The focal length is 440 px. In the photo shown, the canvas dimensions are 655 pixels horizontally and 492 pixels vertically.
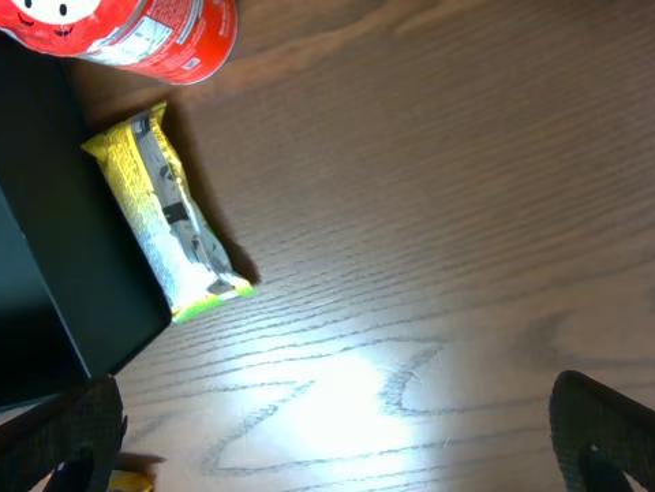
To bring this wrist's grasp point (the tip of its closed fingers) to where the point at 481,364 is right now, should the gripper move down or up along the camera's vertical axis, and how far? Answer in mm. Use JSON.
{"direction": "down", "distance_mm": 39}

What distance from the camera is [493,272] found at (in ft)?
0.860

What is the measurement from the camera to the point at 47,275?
0.667 ft

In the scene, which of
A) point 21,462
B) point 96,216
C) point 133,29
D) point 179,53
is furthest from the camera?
point 96,216

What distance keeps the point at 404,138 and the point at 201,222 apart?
0.413 feet

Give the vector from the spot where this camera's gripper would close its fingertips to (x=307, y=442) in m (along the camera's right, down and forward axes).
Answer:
(-0.014, 0.100, 0.208)

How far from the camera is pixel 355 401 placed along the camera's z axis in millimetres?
291

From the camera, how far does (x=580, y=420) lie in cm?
8.4

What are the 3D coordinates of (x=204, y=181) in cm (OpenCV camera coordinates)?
(-7.5, -3.9, 26.7)

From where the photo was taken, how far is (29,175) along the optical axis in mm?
210

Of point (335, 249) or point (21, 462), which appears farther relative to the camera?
point (335, 249)

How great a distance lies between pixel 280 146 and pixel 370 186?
57 mm

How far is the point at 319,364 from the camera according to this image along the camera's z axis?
0.288 m

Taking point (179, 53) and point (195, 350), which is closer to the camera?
point (179, 53)

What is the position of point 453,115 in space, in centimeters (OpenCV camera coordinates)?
(7.0, -7.2, 24.3)

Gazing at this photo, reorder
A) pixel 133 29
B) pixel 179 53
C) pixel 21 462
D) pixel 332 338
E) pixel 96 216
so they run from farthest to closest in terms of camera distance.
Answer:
pixel 332 338 > pixel 96 216 > pixel 179 53 > pixel 133 29 > pixel 21 462

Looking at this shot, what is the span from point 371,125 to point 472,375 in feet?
0.545

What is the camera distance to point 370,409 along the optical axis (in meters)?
0.292

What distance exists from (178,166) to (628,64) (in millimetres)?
247

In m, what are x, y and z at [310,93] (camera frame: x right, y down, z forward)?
(-0.010, -0.086, 0.249)

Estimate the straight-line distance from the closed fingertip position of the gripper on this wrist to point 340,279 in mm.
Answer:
179

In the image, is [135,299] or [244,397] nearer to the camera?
[135,299]

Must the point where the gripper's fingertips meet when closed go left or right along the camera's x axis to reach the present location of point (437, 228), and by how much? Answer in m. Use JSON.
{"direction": "right", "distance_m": 0.064}

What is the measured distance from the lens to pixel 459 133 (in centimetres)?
24.5

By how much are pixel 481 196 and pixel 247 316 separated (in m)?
0.161

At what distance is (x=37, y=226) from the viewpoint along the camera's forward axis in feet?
0.676

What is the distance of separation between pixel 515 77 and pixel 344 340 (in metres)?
0.182
